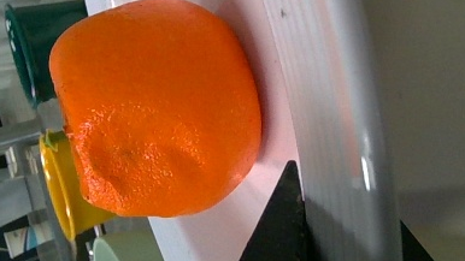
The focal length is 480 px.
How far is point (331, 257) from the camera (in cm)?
7.3
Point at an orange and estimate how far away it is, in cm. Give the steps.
Position in the image: (153, 110)
Opposite edges: (134, 3), (188, 215)
Apparent span = √((188 − 134)² + (215 − 3)²) = 219 px
True span ≈ 6.3 cm
Distance from the camera = focal length × true span ÷ apparent span = 480 × 6.3 ÷ 219 = 13.8 cm
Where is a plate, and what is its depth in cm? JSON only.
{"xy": [292, 12], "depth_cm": 6.6}
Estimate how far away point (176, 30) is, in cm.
13.7
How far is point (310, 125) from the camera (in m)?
0.07
